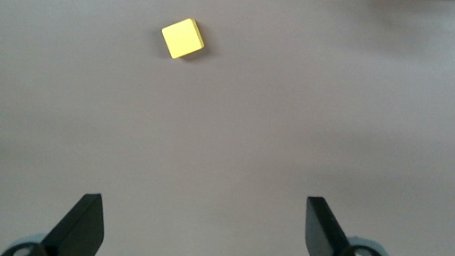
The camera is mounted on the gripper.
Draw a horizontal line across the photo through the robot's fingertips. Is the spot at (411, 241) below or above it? below
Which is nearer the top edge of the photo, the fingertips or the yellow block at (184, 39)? the yellow block at (184, 39)
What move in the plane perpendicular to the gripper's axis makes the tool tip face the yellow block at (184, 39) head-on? 0.057 metres left / 0.077 metres up
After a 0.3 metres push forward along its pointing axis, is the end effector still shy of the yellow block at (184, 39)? yes
